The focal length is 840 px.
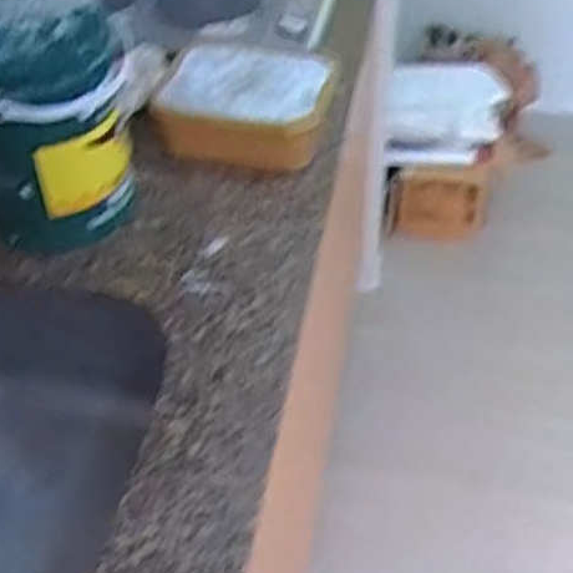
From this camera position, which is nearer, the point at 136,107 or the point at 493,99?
the point at 136,107

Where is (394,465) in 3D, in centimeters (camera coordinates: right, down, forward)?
(21.2, 35.3, 165.0)

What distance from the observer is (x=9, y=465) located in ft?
3.172

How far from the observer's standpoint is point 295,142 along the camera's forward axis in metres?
0.958

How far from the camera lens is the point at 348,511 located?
61.64 inches

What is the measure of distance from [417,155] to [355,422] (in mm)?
688

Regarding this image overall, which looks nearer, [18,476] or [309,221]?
[309,221]

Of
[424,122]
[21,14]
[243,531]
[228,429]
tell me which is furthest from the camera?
[424,122]

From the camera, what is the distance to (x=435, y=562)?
1563mm

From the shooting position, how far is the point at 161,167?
94.1cm

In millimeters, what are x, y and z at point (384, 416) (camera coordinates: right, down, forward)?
(203, 270, 1737)

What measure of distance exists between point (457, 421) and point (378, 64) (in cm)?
77.7

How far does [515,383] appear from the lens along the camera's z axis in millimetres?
2018

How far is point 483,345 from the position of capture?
2144mm

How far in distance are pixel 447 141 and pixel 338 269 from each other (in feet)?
2.496

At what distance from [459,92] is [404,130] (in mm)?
162

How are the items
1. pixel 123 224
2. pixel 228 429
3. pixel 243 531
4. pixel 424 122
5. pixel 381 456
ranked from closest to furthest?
pixel 243 531, pixel 228 429, pixel 123 224, pixel 381 456, pixel 424 122

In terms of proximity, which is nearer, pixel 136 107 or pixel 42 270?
pixel 42 270

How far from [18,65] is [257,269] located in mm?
301

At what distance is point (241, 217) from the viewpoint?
90.7cm

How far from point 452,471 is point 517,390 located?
0.378 metres

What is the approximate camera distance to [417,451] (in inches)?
67.05

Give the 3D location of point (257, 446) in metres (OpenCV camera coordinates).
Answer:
(-0.024, 0.134, 0.695)
